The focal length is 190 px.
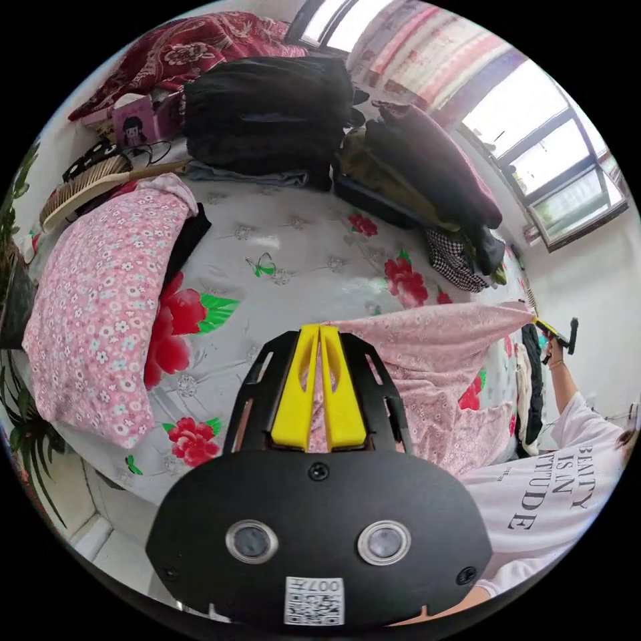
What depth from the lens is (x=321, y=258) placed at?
35.1cm

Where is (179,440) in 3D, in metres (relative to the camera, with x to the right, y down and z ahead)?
(-0.209, 0.167, 0.194)

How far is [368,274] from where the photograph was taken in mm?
384

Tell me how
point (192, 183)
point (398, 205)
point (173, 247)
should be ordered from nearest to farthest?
point (173, 247) < point (192, 183) < point (398, 205)

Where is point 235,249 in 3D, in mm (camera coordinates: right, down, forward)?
(-153, -133, 292)

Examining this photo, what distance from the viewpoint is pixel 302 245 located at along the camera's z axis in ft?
1.123

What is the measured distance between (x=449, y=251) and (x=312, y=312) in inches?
16.18

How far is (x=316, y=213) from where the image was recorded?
0.376m

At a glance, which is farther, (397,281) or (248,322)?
(397,281)

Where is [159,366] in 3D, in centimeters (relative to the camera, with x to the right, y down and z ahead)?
(-24.1, 6.0, 20.9)

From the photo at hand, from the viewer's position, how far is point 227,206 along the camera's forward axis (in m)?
0.303

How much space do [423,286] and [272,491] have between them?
515 millimetres

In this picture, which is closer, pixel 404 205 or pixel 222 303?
pixel 222 303

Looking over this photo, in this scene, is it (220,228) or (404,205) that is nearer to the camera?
(220,228)

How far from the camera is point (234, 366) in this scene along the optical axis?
0.830ft

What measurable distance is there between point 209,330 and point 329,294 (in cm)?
21.1

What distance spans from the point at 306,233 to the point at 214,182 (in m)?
0.253

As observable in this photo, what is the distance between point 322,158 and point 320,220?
0.518ft

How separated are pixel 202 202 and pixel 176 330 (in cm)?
26.5

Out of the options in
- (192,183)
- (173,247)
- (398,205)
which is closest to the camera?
(173,247)

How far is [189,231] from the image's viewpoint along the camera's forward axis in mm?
240

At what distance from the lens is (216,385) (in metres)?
0.237

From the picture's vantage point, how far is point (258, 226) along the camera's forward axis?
1.045ft
